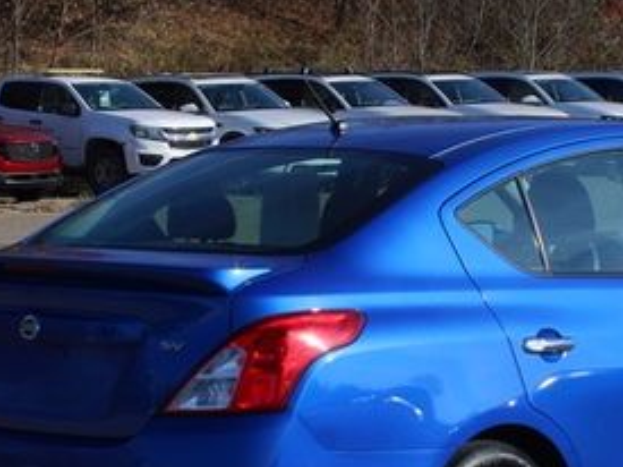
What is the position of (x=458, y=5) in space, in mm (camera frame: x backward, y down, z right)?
(-49572, -5318, 3446)

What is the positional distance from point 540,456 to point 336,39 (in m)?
47.9

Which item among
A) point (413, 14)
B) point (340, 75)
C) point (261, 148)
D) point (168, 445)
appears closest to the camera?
point (168, 445)

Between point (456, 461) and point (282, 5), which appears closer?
point (456, 461)

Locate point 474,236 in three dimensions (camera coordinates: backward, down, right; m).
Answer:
(-6.42, 0.01, 0.50)

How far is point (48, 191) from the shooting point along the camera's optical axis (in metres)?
31.2

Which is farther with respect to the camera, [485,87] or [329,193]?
[485,87]

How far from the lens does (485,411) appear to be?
20.0ft

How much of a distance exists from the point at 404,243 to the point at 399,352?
41 cm

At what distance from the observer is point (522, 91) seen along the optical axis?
3846cm

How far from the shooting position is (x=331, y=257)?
610 cm

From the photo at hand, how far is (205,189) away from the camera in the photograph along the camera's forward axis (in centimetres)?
685

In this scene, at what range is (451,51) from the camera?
49.3m

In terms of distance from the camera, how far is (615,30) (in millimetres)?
51718

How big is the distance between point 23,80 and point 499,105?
811 centimetres

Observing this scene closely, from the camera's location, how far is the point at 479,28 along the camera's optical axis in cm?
4945

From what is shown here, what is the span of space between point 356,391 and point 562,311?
0.89 metres

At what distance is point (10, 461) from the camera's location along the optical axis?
6.04 m

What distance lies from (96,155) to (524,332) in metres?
25.7

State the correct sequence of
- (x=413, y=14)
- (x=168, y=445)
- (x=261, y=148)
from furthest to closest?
(x=413, y=14) → (x=261, y=148) → (x=168, y=445)

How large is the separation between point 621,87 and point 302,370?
35112 millimetres

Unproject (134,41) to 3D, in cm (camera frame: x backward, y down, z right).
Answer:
(-4820, -430, -396)
